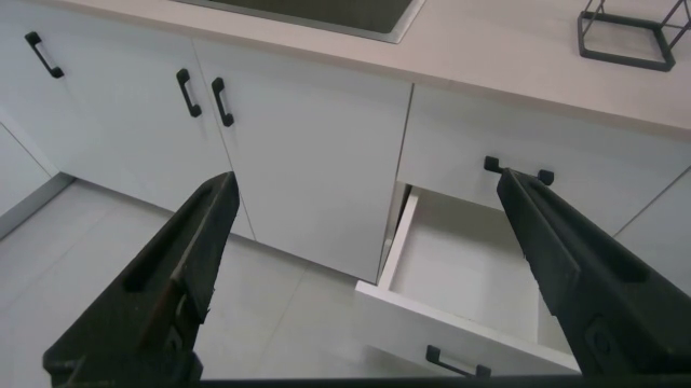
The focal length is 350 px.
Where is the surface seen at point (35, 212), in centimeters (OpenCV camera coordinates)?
(-111.3, 6.1, 128.7)

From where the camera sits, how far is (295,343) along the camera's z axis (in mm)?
1019

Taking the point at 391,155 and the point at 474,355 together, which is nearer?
the point at 474,355

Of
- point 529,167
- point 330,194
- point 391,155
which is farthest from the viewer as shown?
point 330,194

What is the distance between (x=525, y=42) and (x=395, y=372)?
843mm

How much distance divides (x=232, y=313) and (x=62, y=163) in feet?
2.612

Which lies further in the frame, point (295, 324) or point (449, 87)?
point (295, 324)

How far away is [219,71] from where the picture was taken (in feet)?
2.119

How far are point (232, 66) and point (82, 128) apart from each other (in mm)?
643

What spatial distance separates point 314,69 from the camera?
56.6 centimetres

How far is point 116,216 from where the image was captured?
50.56 inches

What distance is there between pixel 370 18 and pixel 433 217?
465mm

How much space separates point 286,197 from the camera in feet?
2.843

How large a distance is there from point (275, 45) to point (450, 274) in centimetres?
56.2

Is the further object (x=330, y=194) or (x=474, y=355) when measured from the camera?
(x=330, y=194)

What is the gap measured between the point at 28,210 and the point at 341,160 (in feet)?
4.097

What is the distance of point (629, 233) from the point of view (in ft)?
1.907

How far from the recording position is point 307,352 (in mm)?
1002

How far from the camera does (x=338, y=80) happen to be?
0.566 m

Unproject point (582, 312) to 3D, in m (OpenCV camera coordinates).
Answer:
(0.058, 0.028, 0.084)

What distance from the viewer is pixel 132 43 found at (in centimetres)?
67.5

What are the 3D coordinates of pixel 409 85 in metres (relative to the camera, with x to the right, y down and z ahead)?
(0.103, -0.166, 0.527)

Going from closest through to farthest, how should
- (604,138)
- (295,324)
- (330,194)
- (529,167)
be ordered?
1. (604,138)
2. (529,167)
3. (330,194)
4. (295,324)
